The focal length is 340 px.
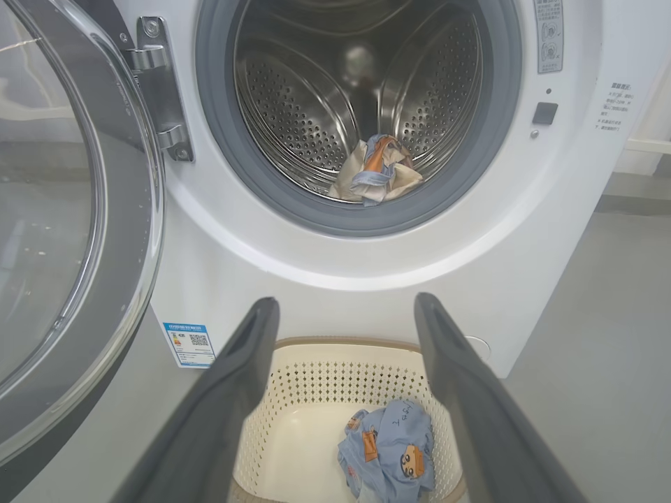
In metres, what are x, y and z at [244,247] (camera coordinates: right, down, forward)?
(-0.124, -0.006, 0.474)

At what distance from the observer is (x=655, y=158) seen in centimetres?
120.1

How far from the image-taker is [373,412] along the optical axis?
509mm

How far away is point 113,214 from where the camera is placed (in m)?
0.283

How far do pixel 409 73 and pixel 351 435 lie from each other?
25.59 inches

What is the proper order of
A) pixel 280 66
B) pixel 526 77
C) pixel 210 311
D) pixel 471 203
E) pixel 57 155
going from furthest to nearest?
pixel 280 66, pixel 210 311, pixel 471 203, pixel 526 77, pixel 57 155

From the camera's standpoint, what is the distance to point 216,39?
336mm

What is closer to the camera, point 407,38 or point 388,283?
point 388,283

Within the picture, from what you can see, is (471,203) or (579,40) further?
(471,203)

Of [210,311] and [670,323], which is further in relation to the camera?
[670,323]

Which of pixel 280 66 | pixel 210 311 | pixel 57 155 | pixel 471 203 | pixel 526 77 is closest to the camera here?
pixel 57 155

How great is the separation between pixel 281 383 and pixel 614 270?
0.921 metres

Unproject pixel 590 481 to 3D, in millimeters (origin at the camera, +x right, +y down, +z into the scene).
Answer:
(374, 340, 475)

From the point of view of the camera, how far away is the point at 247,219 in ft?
1.497

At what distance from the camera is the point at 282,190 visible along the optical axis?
431mm

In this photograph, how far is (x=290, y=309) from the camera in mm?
519

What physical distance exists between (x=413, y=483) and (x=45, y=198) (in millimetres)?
496

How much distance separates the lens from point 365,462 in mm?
452

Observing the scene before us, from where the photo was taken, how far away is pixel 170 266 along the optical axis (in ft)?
1.571

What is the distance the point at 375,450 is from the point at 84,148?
46.5 cm

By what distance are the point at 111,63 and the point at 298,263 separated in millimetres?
327

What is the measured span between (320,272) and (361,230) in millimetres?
90

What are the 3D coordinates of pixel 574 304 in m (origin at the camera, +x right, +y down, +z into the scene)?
(0.562, 0.127, 0.777)
